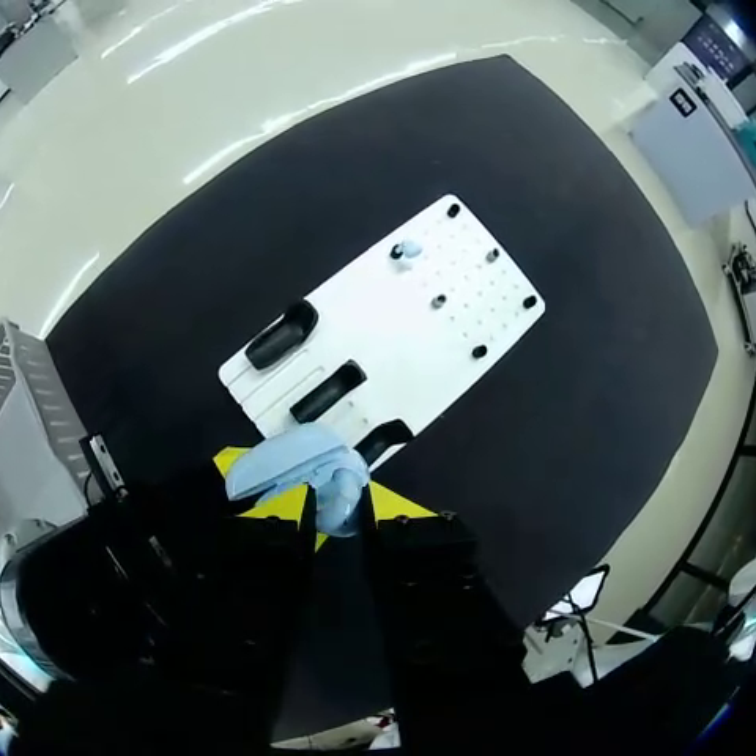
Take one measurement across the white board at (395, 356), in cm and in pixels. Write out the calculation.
Physical span ~ 15.7 cm
Endpoints: (333, 277), (440, 413)
Span in pixels = sqrt((440 - 333)**2 + (413 - 277)**2) = 173 px
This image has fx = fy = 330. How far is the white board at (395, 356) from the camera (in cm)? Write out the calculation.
Depth = focal length * physical span / span in pixels = 330 * 15.7 / 173 = 29.9 cm
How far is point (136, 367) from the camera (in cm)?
28.9
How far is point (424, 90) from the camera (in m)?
0.326
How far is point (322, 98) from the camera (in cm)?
32.2
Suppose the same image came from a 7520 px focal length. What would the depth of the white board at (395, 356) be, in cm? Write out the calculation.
Depth = focal length * physical span / span in pixels = 7520 * 15.7 / 173 = 682.5 cm
